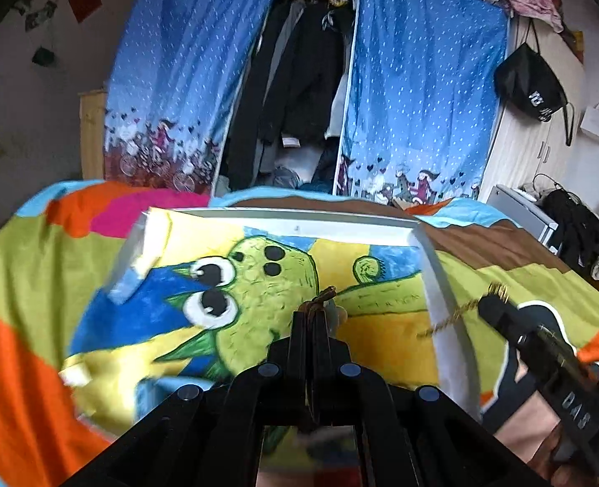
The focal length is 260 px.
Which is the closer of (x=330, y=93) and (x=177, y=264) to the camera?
(x=177, y=264)

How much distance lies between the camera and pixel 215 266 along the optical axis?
269 millimetres

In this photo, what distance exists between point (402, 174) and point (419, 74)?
418 mm

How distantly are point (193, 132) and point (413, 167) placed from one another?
2.798ft

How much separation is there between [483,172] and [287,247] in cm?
111.8

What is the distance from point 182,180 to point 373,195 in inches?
29.64

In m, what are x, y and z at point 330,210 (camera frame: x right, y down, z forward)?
(0.048, -0.053, 0.403)

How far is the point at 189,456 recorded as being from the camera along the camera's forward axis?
0.04m

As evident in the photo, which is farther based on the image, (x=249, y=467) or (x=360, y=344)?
(x=360, y=344)

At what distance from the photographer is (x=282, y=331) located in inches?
8.96

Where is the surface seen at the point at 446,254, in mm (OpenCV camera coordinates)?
(215, 14, 329)

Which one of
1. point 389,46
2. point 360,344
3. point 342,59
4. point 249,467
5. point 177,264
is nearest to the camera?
point 249,467

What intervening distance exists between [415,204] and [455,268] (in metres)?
0.69

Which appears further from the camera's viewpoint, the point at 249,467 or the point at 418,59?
the point at 418,59

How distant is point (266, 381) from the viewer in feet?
0.23

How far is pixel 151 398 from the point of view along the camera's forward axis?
0.449 ft

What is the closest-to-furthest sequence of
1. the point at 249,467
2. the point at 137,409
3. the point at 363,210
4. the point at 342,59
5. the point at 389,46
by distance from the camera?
the point at 249,467, the point at 137,409, the point at 363,210, the point at 389,46, the point at 342,59

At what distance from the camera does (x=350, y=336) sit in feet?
0.75

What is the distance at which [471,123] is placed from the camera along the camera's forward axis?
0.75 meters

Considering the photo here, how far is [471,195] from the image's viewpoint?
90.2cm

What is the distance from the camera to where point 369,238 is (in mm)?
306

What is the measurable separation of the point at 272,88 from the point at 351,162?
39.5 cm

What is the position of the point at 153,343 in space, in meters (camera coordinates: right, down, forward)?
(-0.140, 0.094, 0.201)
